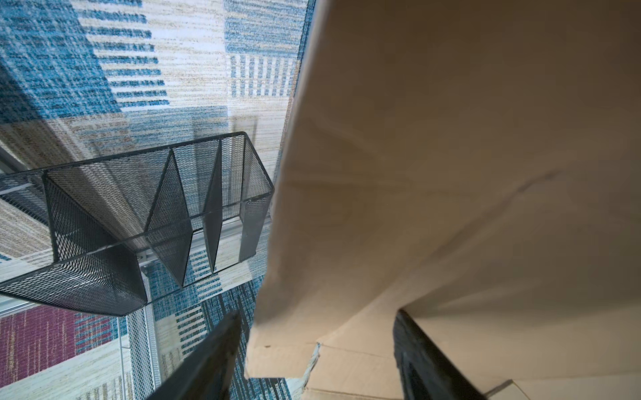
Prompt: Along the camera's viewing axis, how much farther is the spot at pixel (274,136) than the spot at pixel (218,41)? (Unit: inches)
Response: Roughly 7.3 inches farther from the camera.

Prompt: From the viewpoint of this shot, is the spot at pixel (227,78) under 30 inches away?
Response: Yes.

Prompt: depth from camera for the spot at pixel (386,329)
(Unit: inches)
Response: That's 4.7 inches.

Prompt: Tell me the distance from the viewpoint to the spot at pixel (216,336). (Unit: inches)
Response: I'd estimate 3.0 inches.

Prompt: The spot at pixel (111,183) vs the spot at pixel (59,365): is the first one farther from the camera?
Response: No.

Prompt: need distance the spot at pixel (111,183) to the spot at pixel (216,336)
(Unit: inches)
Response: That's roughly 18.3 inches.

